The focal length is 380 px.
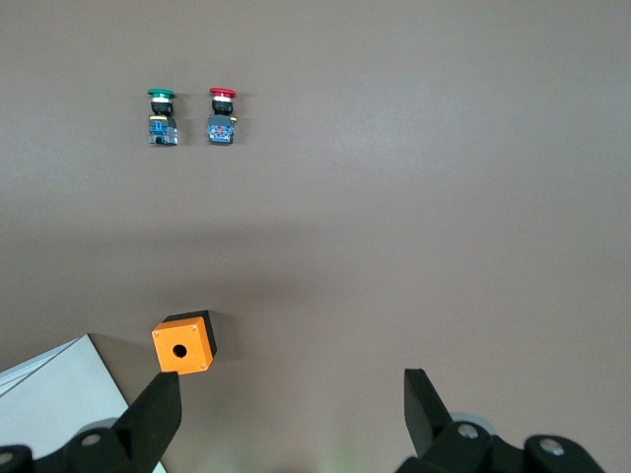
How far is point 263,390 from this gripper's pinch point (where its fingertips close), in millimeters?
554

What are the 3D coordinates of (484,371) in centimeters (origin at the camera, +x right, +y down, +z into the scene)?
(29.4, 23.6, 66.7)

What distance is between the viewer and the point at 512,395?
0.676m

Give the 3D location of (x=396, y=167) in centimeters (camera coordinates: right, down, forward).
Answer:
(12.5, -11.2, 60.3)

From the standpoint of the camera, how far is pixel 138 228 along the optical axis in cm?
61.7

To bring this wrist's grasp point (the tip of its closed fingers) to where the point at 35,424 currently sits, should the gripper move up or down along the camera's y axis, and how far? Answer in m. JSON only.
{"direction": "down", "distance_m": 0.180}

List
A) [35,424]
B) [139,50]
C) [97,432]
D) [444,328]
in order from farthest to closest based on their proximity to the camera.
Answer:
[444,328], [139,50], [35,424], [97,432]

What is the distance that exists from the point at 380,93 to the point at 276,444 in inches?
24.91

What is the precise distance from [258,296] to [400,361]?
0.888ft

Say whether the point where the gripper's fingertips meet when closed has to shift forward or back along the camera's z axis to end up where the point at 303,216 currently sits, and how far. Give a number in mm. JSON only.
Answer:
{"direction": "forward", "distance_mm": 452}

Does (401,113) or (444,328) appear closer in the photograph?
(401,113)

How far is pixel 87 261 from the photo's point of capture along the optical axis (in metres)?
0.625

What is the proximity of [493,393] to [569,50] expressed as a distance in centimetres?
57.6

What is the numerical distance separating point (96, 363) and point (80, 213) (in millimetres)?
252

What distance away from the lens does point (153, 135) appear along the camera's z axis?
55.9 centimetres

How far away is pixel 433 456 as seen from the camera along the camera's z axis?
0.098 meters

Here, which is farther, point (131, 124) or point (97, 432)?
point (131, 124)

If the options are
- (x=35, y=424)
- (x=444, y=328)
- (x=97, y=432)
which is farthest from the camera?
(x=444, y=328)

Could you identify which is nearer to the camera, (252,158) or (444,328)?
(252,158)

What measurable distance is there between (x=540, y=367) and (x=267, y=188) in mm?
566

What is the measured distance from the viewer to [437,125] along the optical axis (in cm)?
59.2

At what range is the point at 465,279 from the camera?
2.090 feet

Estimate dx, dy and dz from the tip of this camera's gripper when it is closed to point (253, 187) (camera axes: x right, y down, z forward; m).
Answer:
(-0.091, -0.140, 0.443)

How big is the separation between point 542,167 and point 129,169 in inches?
25.87

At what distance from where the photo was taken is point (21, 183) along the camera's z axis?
0.600 m

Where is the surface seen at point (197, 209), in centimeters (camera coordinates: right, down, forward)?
(-19.3, -4.6, 61.2)

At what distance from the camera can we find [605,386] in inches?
26.55
